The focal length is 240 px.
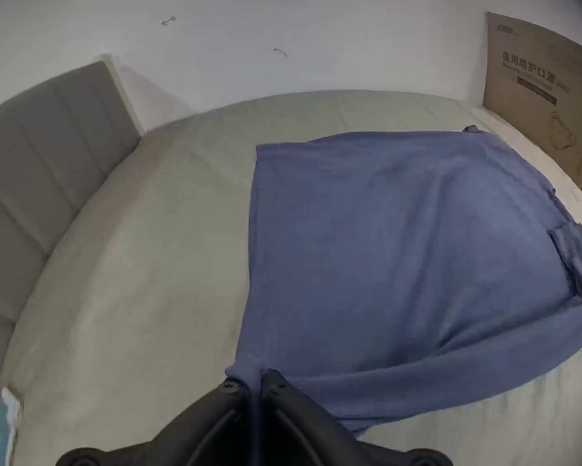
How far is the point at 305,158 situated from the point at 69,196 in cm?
54.3

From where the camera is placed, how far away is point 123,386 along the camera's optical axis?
0.496 feet

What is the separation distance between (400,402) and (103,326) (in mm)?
303

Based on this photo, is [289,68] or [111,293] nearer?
[111,293]

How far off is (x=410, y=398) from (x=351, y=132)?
46.9 centimetres

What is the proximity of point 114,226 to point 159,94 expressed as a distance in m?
0.667

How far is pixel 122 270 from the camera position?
0.259m

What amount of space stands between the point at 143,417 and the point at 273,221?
0.244 m

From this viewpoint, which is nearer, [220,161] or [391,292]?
[391,292]

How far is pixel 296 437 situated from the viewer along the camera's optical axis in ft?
0.177

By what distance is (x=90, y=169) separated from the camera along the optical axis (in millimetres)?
473

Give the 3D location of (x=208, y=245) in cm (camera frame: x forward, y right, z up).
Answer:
(27.3, -9.9, -1.4)

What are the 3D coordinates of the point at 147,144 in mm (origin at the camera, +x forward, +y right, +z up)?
(641, -445, 304)

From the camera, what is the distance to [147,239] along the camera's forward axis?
29.6 centimetres

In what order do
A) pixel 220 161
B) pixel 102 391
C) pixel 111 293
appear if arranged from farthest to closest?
1. pixel 220 161
2. pixel 111 293
3. pixel 102 391

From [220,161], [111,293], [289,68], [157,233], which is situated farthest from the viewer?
[289,68]

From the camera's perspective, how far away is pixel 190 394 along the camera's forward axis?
15.1 cm

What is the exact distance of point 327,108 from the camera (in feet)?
1.996

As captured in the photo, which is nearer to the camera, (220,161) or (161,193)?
(161,193)

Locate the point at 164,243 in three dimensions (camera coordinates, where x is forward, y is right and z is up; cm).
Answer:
(28.5, -16.8, -1.1)

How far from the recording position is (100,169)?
512mm

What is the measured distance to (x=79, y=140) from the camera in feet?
1.402

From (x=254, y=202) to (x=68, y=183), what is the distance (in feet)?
1.611
